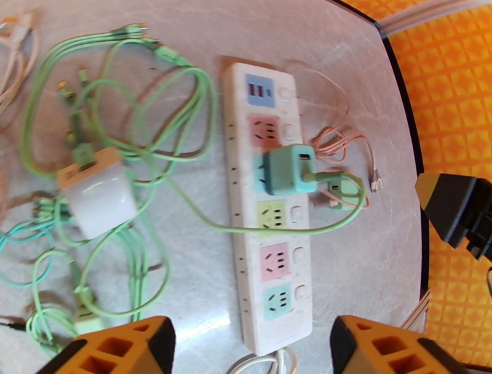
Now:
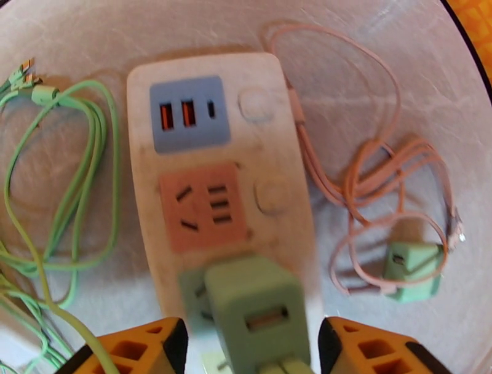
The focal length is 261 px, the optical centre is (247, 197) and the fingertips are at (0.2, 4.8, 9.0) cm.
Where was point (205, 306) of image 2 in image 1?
[261, 175]
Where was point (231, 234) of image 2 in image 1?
[274, 143]
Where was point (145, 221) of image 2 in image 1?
[240, 130]
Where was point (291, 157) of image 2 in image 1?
[297, 120]
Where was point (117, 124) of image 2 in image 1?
[213, 86]
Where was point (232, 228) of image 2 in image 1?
[274, 141]
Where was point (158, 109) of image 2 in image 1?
[248, 85]
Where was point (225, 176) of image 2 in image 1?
[273, 121]
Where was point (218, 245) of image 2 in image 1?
[268, 147]
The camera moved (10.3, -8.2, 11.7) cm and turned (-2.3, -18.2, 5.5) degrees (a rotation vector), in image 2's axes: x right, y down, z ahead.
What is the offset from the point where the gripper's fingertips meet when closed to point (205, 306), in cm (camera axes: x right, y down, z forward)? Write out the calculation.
In image 1: (261, 175)
Lens distortion: small
Corrected for the turn = (261, 175) rotated by (2.3, 18.2, -5.5) degrees = (346, 157)
Disparity in y = 157 - 306 = -149 px
Pixels from centre = 157 - 197 = -40 px
Depth = (focal length * move down - pixels from centre * move ahead) / disparity = (261 * (-8.2) - (-40) * 11.7) / (-149) = (-2140.2 - (-468)) / (-149) = -1672.2 / (-149) = 11.2 cm
Right of the camera ≈ -2.0 cm
Down from the camera ≈ 5.1 cm
From the fingertips = (right, down, depth) - fingertips = (-2.0, 5.1, 11.2) - (0.2, 4.8, 9.0) = (-2.2, 0.3, 2.2) cm
Would the fingertips close on that exact spot? no
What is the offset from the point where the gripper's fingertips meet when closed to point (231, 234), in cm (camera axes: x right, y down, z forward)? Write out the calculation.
In image 1: (274, 143)
Lens distortion: small
Corrected for the turn = (274, 143) rotated by (2.3, 18.2, -5.5) degrees = (358, 120)
Disparity in x = 358 - 231 = 127 px
Pixels from centre = 358 - 247 = 111 px
Depth = (focal length * move right - pixels from centre * move ahead) / disparity = (261 * 10.3 - 111 * 11.7) / 127 = (2688.3 - 1298.7) / 127 = 1389.6 / 127 = 10.9 cm
Right of the camera = (x - centre x) * depth / focal length = (231 - 247) * 10.9 / 261 = -0.7 cm
Down from the camera = (y - centre y) * depth / focal length = (234 - 197) * 10.9 / 261 = 1.5 cm
From the fingertips = (right, down, depth) - fingertips = (-0.7, 1.5, 10.9) - (0.2, 4.8, 9.0) = (-0.9, -3.3, 1.9) cm
Would the fingertips close on that exact spot? no
